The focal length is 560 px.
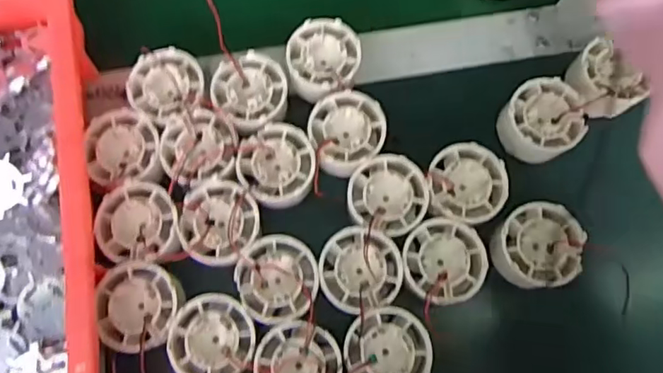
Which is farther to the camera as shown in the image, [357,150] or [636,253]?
[636,253]

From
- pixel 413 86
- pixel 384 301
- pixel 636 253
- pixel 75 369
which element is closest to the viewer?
pixel 75 369

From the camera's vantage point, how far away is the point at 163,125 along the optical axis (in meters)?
0.374

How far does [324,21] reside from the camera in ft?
1.287

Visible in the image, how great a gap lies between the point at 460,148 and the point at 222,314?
18.8 centimetres

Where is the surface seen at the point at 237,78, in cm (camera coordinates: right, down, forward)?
(-6.7, -7.7, 39.0)

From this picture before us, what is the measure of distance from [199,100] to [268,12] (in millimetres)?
224

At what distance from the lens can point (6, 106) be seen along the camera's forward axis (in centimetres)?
38.7

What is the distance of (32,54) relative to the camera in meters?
0.399

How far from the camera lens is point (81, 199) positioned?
32.6 cm

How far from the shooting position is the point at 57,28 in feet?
1.129

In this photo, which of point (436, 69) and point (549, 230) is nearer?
point (549, 230)

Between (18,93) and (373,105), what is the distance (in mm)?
251

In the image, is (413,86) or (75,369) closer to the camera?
(75,369)

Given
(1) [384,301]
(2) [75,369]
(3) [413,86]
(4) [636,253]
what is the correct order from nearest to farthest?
(2) [75,369] → (1) [384,301] → (4) [636,253] → (3) [413,86]

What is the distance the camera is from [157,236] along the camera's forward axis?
0.359 meters

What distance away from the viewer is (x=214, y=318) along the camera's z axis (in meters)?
0.348

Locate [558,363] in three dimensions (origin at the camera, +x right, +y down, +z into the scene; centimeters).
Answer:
(17.0, 13.1, 43.0)

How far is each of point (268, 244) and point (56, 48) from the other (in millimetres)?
181

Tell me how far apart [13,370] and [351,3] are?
1.460 feet

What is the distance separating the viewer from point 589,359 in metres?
0.425

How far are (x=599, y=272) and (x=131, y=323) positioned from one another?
1.107 feet

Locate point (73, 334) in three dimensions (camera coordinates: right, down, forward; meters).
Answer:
(-0.140, 0.079, 0.301)
